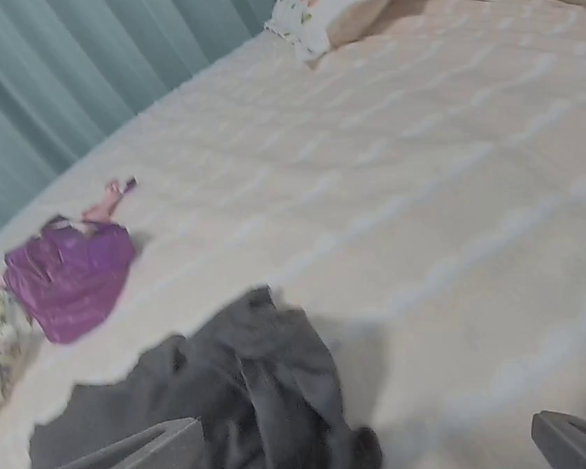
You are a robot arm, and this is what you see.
estimated depth of the spot at (536,83) ... 275 mm.
real distance the spot at (196,103) to the spot at (110,344) ... 631 mm.
farther of the spot at (77,386) and the spot at (295,146) ... The spot at (295,146).
the spot at (87,76) z-depth ... 1424 mm.
the spot at (404,404) range from camera ... 166 mm.
spatial distance the spot at (536,83) to the spot at (87,76) ... 1693 mm.
